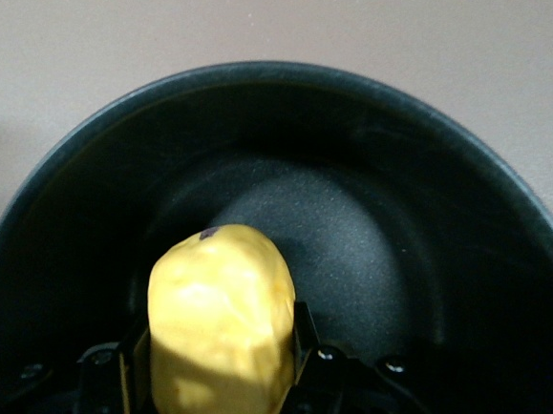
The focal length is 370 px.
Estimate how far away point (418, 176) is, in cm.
12.8
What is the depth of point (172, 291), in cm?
12.9
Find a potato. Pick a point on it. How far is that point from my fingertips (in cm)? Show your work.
Where the fingertips would meet: at (226, 321), depth ≈ 16.4 cm
Potato: at (222, 290), depth ≈ 12.7 cm
Forward = object depth − fingertip depth = 12.7 − 16.4 = -3.7 cm
Right of the fingertips ≈ 0.1 cm
Down from the fingertips ≈ -2.4 cm
Distance = √(forward² + right² + down²) = √((-3.7)² + 0.1² + (-2.4)²) = 4.4 cm
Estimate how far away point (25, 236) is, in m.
0.114
